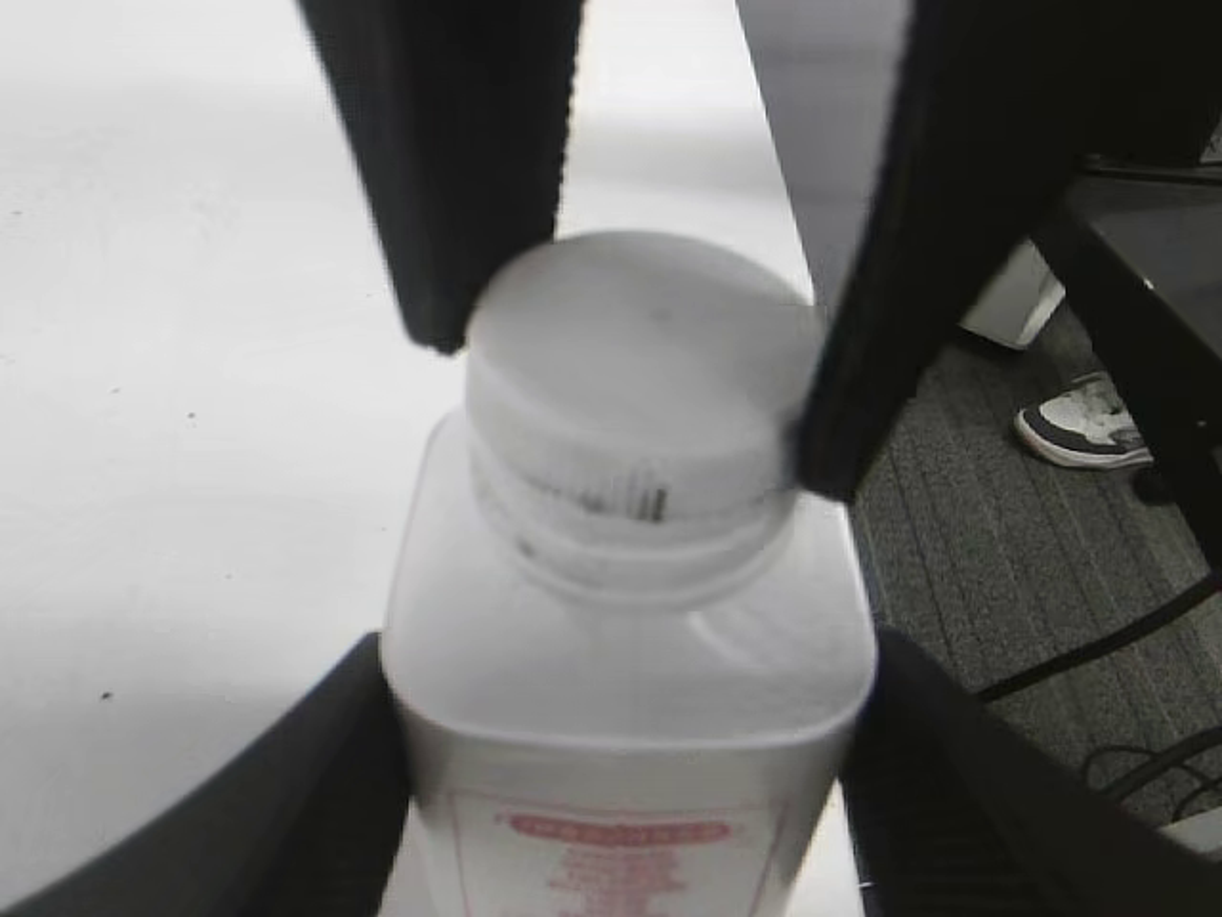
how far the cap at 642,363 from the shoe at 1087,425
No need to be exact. As the crow flies, the cap at 642,363 to the shoe at 1087,425 is 1275 millimeters.
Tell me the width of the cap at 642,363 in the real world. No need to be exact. The physical width of the cap at 642,363 comes out to 34 millimeters.
